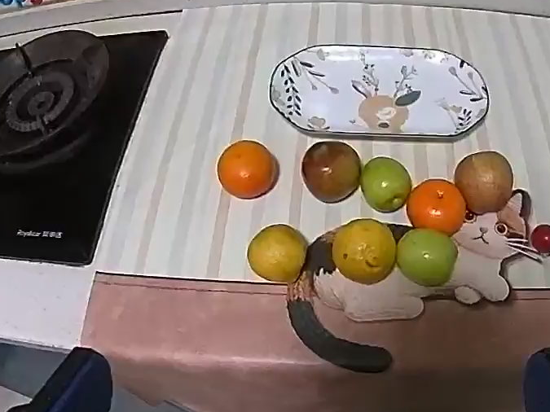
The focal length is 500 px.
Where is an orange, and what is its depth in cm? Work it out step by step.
Pixel: (245, 168)
Opposite edges: (224, 149), (268, 192)
Size in the image = sqrt((268 - 224)^2 + (192 - 149)^2) = 62 px
True size ≈ 6.8 cm
Distance from the camera = focal length * true size / size in the image = 500 * 6.8 / 62 = 54.8 cm
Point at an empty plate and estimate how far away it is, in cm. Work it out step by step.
Pixel: (466, 94)
Opposite edges: (269, 90), (488, 94)
Size in the image = sqrt((488 - 269)^2 + (94 - 90)^2) = 219 px
True size ≈ 28.2 cm
Distance from the camera = focal length * true size / size in the image = 500 * 28.2 / 219 = 64.4 cm
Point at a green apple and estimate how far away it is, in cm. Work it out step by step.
Pixel: (386, 183)
Opposite edges: (360, 177), (409, 193)
Size in the image = sqrt((409 - 360)^2 + (193 - 177)^2) = 52 px
True size ≈ 5.4 cm
Distance from the camera = focal length * true size / size in the image = 500 * 5.4 / 52 = 51.9 cm
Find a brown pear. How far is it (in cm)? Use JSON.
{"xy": [485, 181], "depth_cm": 51.2}
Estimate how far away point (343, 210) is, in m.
0.55
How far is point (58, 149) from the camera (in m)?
0.61
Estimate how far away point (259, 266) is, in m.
0.48
